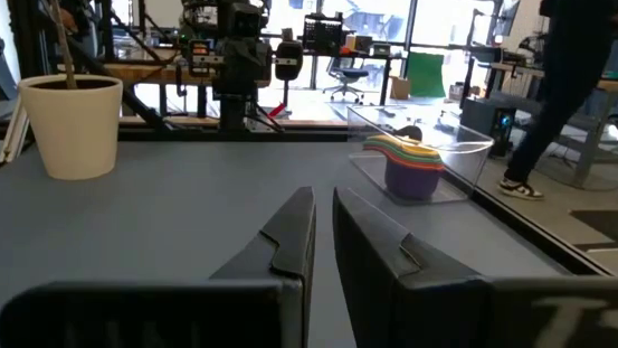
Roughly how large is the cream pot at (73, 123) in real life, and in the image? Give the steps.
Real size ≈ 11.9 cm
Edges: (69, 90), (69, 179)
Size in pixels = 179 - 90 = 89 px
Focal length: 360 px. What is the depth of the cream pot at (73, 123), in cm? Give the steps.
Depth = focal length × real size / size in pixels = 360 × 11.9 / 89 = 48.1 cm
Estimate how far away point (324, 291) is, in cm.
33.5
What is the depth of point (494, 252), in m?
0.42
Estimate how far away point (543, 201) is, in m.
2.71
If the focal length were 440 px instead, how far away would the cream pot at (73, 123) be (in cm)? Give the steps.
Depth = focal length × real size / size in pixels = 440 × 11.9 / 89 = 58.8 cm
